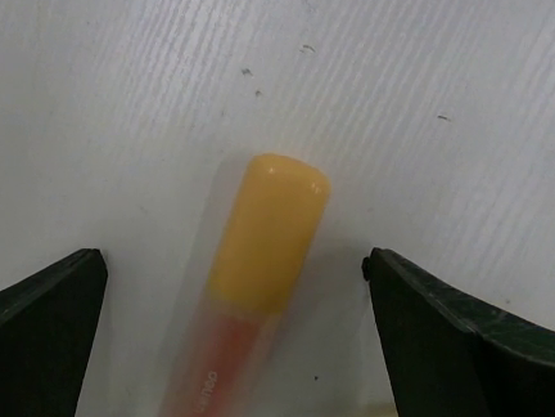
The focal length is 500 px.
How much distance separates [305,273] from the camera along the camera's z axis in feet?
0.498

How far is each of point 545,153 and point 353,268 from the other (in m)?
0.065

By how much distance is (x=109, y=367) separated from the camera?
153 millimetres

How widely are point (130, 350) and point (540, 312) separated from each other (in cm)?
12.7

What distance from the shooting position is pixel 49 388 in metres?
0.110

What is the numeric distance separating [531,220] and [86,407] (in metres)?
0.148

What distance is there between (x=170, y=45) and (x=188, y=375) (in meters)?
0.095

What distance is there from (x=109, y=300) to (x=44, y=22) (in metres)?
0.082

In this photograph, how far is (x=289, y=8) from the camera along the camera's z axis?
0.140 meters

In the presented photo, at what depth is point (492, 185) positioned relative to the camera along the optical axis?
151 mm

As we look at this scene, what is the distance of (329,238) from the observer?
0.494ft

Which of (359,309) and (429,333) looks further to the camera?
(359,309)

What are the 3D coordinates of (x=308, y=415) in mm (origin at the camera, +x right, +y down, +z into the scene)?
(10, 65, 159)

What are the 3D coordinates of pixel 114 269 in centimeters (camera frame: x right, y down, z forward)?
(-4.9, 1.8, 14.8)

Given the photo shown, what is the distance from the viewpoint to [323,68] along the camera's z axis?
0.468 ft

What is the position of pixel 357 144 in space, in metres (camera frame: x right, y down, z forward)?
(0.023, -0.018, 0.147)

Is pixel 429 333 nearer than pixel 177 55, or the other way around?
pixel 429 333

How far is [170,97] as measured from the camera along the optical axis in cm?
14.2

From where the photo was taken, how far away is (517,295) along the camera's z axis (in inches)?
6.17

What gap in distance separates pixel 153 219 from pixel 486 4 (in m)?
0.113
